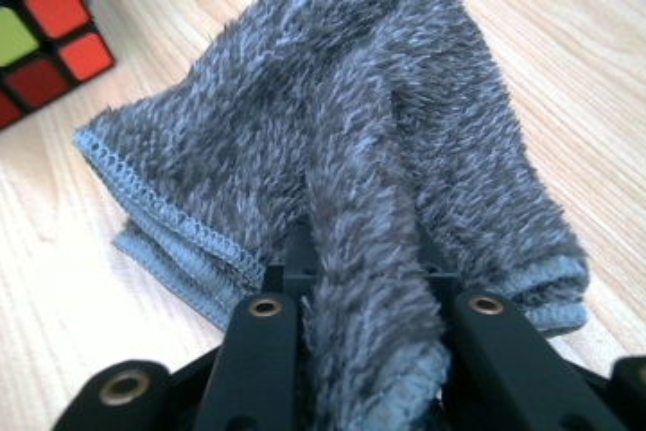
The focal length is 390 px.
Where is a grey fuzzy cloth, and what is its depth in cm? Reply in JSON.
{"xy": [336, 119], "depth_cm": 8.9}
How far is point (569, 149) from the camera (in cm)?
14.7
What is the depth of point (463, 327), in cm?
6.5
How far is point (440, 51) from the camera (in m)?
0.106
